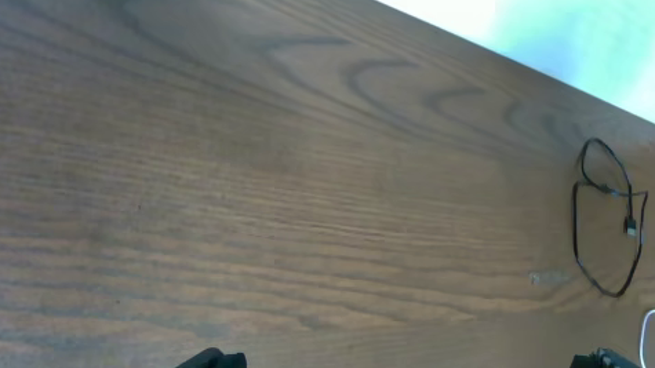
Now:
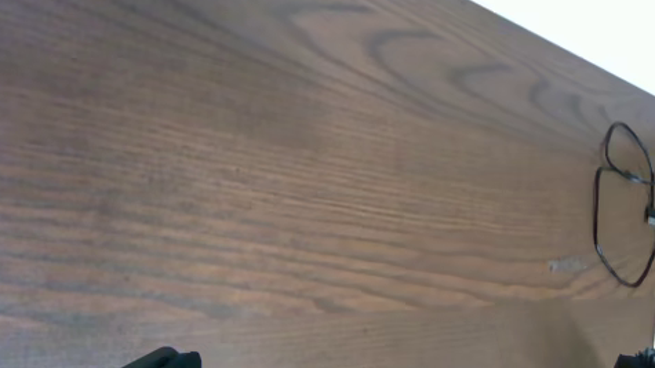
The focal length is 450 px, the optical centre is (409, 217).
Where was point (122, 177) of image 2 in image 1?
[112, 206]
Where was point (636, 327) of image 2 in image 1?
[621, 336]
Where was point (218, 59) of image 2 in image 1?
[203, 94]
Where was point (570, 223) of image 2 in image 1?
[549, 237]
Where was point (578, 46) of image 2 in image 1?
[550, 67]
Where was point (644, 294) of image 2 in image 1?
[627, 303]
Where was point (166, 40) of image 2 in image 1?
[153, 78]
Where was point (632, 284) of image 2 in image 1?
[615, 294]
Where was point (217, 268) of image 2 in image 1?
[204, 289]
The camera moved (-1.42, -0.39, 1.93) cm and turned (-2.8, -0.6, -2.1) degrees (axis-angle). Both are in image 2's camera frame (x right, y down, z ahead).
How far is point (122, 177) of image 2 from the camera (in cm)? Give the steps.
In image 1: (112, 206)
Lens distortion: small
With the camera's turn undone = (112, 206) rotated by (2.8, 0.6, 2.1) degrees = (119, 173)
Disparity in y = 173 - 177 = -4 px, too small to triangulate
Depth by eye ≈ 29.0 cm
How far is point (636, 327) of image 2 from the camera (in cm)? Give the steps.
In image 1: (621, 336)
Lens distortion: small
With the camera's turn undone = (621, 336) rotated by (2.8, 0.6, 2.1) degrees = (620, 321)
Disparity in x = 620 - 636 = -16 px
Pixels from centre = 620 - 409 = 211 px
Depth = (focal length * move right - pixels from centre * move ahead) / disparity = (450 * (-1.42) - 211 * 1.93) / (-16) = (-639 - 407.23) / (-16) = -1046.23 / (-16) = 65.4 cm
